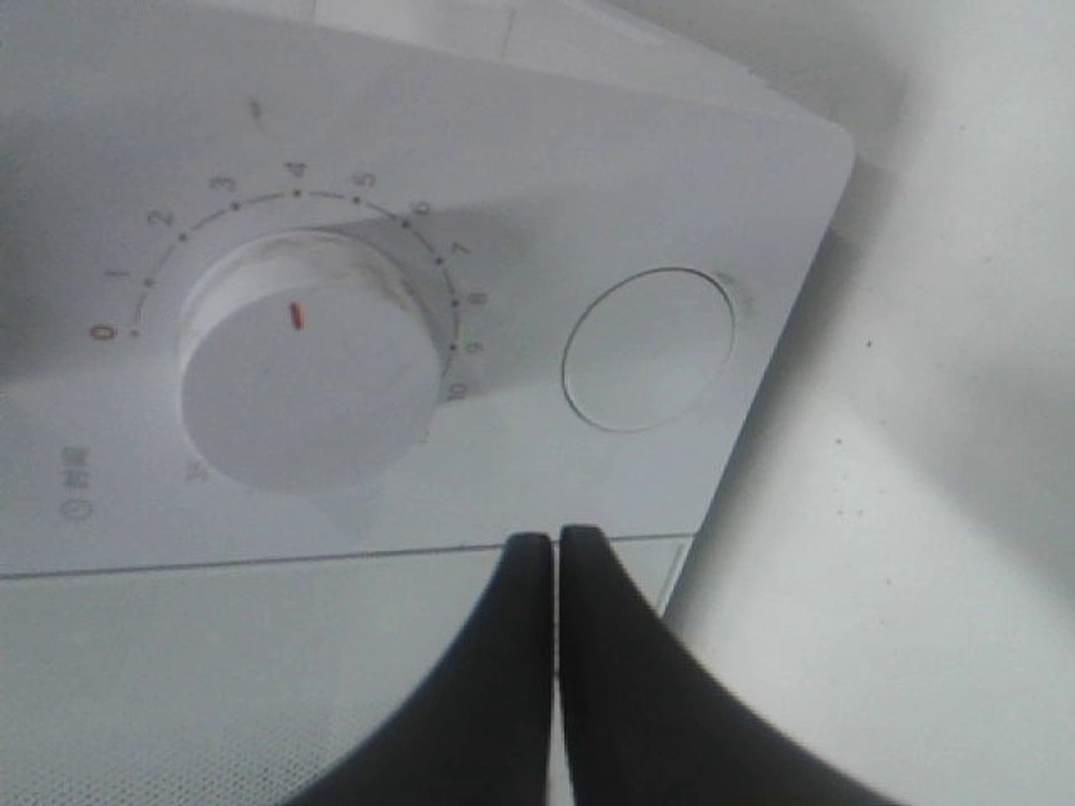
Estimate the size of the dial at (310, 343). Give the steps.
Real size ≈ 4.0 cm
Endpoints: (310, 230), (310, 492)
Size in the image = 492 − 230 = 262 px
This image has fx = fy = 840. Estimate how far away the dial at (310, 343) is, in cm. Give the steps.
Depth = focal length × real size / size in the image = 840 × 4.0 / 262 = 12.8 cm
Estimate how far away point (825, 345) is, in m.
0.182
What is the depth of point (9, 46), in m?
0.103
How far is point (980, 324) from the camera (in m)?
0.148
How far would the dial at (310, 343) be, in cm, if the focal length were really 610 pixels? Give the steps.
Depth = focal length × real size / size in the image = 610 × 4.0 / 262 = 9.3 cm
